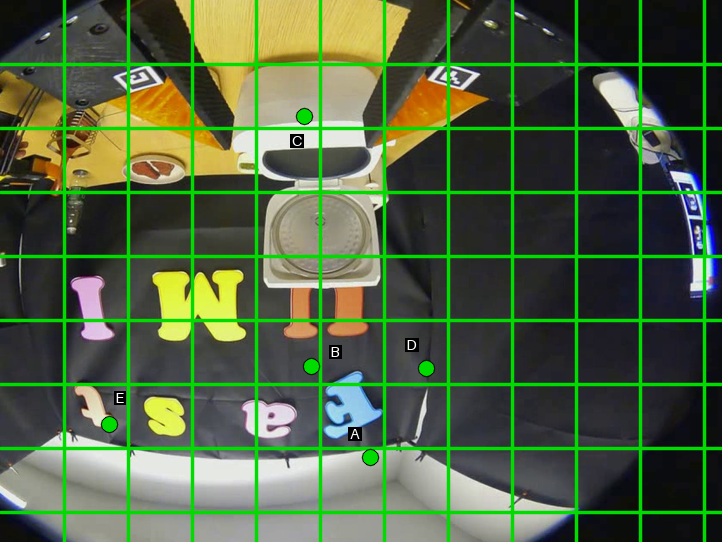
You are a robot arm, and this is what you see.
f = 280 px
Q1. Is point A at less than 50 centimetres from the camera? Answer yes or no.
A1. No.

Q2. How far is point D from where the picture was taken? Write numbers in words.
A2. One hundred eight centimetres.

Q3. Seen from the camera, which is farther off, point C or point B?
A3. Point B.

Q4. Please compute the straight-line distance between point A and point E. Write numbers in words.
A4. One hundred twenty-four centimetres.

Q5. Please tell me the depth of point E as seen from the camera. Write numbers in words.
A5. Sixty centimetres.

